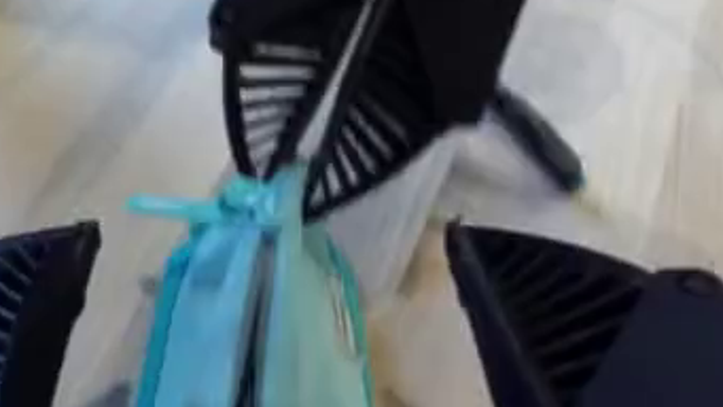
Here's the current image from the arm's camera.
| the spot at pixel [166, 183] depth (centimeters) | 33.4 |
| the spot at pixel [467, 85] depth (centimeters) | 22.9 |
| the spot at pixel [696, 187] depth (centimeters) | 37.9 |
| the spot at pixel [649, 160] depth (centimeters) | 38.3 |
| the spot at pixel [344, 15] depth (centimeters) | 23.4 |
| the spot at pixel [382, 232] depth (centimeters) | 33.9 |
